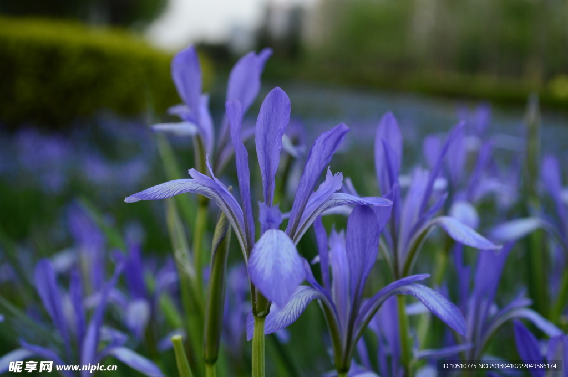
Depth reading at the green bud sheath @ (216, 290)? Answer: 22.3 centimeters
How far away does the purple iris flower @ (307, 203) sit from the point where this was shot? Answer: 21.0 centimeters
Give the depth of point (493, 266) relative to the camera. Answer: 27.2 centimeters
